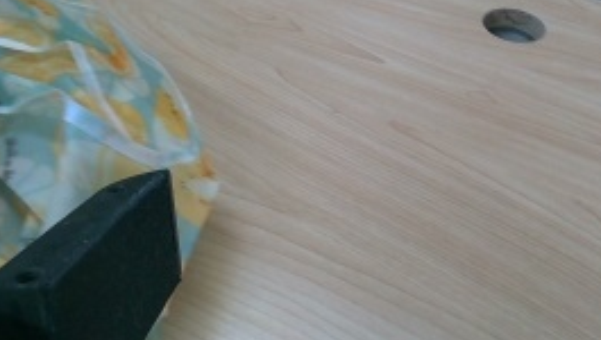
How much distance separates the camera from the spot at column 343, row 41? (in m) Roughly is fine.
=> It's about 0.36 m away.
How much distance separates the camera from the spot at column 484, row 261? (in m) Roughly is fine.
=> It's about 0.24 m away.
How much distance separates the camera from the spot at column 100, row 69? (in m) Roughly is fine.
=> It's about 0.25 m away.
